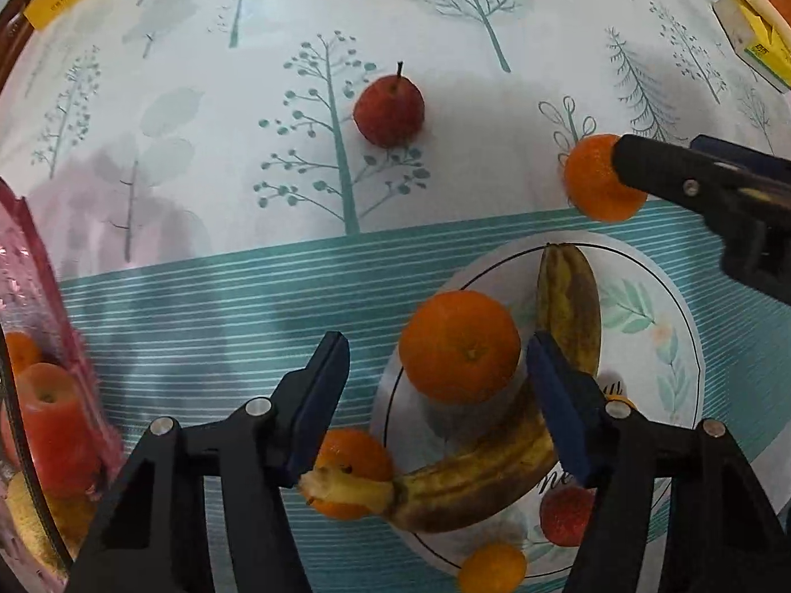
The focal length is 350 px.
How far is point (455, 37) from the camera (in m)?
0.18
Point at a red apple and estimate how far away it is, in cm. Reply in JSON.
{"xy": [389, 109], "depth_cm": 14.2}
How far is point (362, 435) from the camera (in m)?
0.12
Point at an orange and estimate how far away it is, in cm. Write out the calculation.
Location: (459, 348)
Endpoints: (428, 398), (493, 298)
Span in pixels = √((493 - 428)² + (398 - 298)²) = 119 px
Physical span ≈ 4.3 cm
Distance from the camera = focal length · physical span / span in pixels = 350 · 4.3 / 119 = 12.6 cm
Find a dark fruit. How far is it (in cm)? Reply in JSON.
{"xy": [567, 506], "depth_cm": 12.5}
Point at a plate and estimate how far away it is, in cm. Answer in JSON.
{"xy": [652, 361], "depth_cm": 16.3}
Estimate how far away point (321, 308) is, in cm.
14.5
